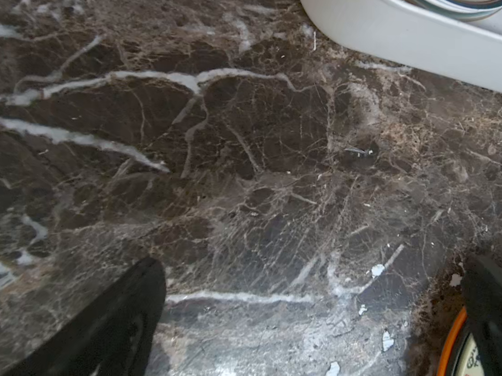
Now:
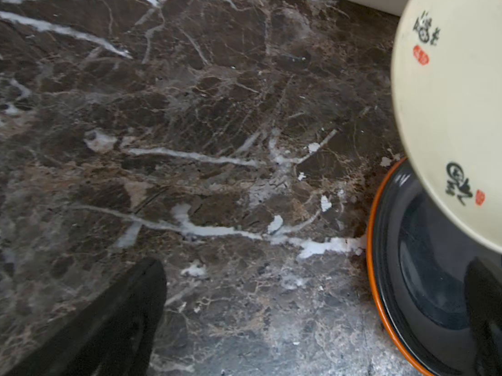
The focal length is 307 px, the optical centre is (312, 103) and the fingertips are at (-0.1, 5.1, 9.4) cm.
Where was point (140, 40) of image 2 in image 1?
[179, 144]
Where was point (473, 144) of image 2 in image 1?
out of view
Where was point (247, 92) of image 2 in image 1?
[304, 205]
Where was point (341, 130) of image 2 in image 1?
[409, 244]
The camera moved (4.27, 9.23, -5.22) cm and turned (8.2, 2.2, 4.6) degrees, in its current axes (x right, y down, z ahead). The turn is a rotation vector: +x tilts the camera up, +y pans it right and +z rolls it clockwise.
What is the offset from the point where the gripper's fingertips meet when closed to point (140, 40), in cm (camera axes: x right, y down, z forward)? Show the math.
Same point in image 1: (179, 144)
Lens distortion: small
Corrected for the turn = (179, 144) rotated by (-8.2, -2.2, -4.6) degrees = (166, 203)
Disparity in y = 203 - 40 = 163 px
Pixels from centre = 203 - 103 = 100 px
Depth = (focal length × move down - pixels from centre × move ahead) / disparity = (307 × 9.23 - 100 × (-5.22)) / 163 = (2833.61 - (-522)) / 163 = 3355.61 / 163 = 20.6 cm
Right of the camera ≈ -11.6 cm
Down from the camera ≈ -4.0 cm
From the fingertips = (right, down, depth) - fingertips = (-11.6, -4.0, 20.6) - (-0.1, 5.1, 9.4) = (-11.5, -9.1, 11.2) cm
Between the fingers? no
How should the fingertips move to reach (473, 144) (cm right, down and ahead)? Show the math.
Same point in image 1: out of view, so can't triangulate
Depth by eye ≈ 15.8 cm
Right of the camera = (x - centre x) × depth / focal length = (473 - 312) × 15.8 / 307 = 8.3 cm
Down from the camera = (y - centre y) × depth / focal length = (144 - 103) × 15.8 / 307 = 2.1 cm
From the fingertips = (right, down, depth) - fingertips = (8.3, 2.1, 15.8) - (-0.1, 5.1, 9.4) = (8.4, -3.0, 6.4) cm
Between the fingers? no
